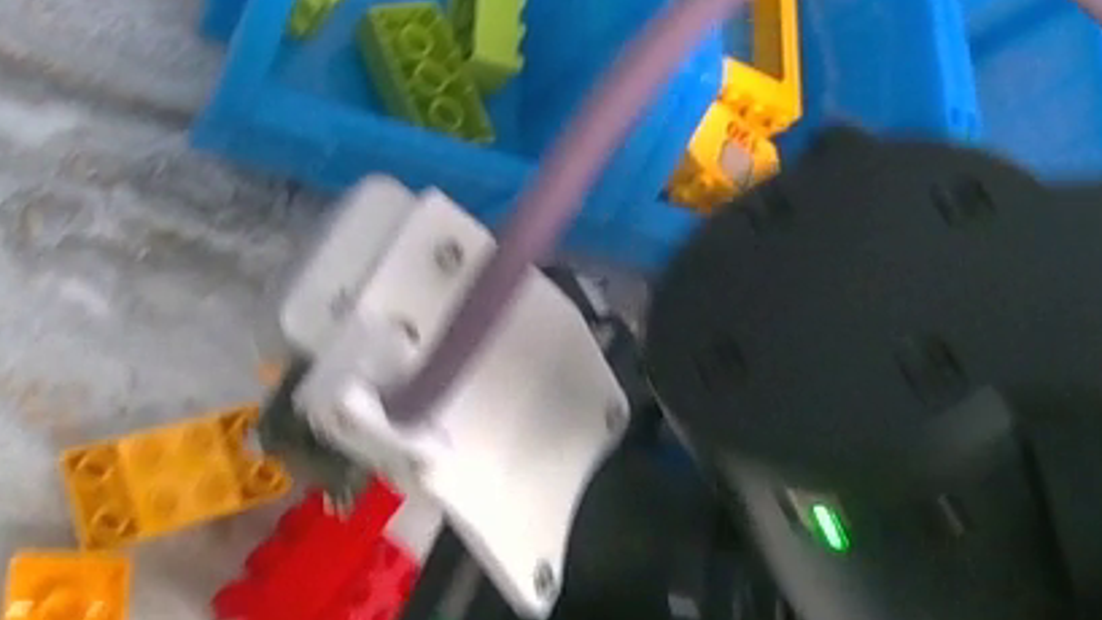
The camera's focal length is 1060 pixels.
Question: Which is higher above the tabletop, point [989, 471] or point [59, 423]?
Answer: Point [989, 471].

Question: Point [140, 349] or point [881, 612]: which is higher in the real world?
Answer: Point [881, 612].

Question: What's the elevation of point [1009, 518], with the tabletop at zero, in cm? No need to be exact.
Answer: 28 cm.

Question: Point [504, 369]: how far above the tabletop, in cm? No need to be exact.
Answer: 19 cm.

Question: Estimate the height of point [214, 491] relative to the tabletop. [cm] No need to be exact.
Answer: 2 cm.

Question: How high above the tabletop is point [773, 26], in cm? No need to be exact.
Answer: 3 cm.

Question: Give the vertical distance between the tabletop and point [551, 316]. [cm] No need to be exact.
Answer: 19 cm.

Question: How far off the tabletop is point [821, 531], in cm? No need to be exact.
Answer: 26 cm.

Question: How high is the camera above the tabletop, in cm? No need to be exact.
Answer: 36 cm.

